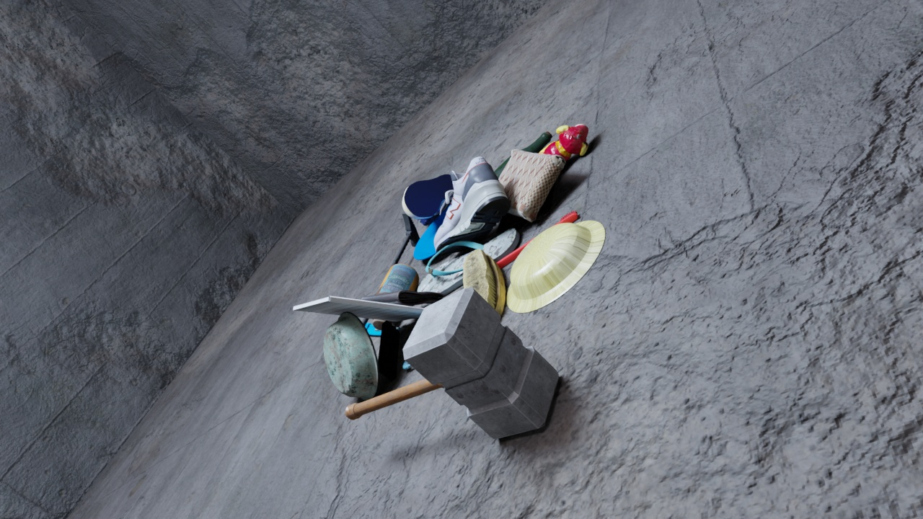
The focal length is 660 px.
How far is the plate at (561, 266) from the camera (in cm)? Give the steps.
Edge pixels: (596, 221), (508, 308)
Actual span parallel to the image plane ≈ 18.4 cm
Span in pixels = √((596 − 508)² + (308 − 221)²) = 124 px
Distance from the camera = focal length × actual span / span in pixels = 660 × 18.4 / 124 = 97.9 cm
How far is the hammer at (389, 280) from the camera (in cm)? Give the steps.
Edge pixels: (409, 216), (366, 328)
Actual span parallel to the image plane ≈ 26.8 cm
Span in pixels = √((409 − 366)² + (328 − 216)²) = 120 px
Distance from the camera = focal length × actual span / span in pixels = 660 × 26.8 / 120 = 147.4 cm
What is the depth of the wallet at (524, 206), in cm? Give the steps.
Edge pixels: (498, 179), (557, 179)
Actual span parallel to the image plane ≈ 10.8 cm
Span in pixels = 557 − 498 = 59 px
Distance from the camera = focal length × actual span / span in pixels = 660 × 10.8 / 59 = 120.8 cm
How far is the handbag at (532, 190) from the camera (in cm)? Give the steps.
Edge pixels: (541, 153), (511, 214)
Actual span parallel to the image plane ≈ 12.3 cm
Span in pixels = √((541 − 511)² + (214 − 153)²) = 68 px
Distance from the camera = focal length × actual span / span in pixels = 660 × 12.3 / 68 = 119.4 cm
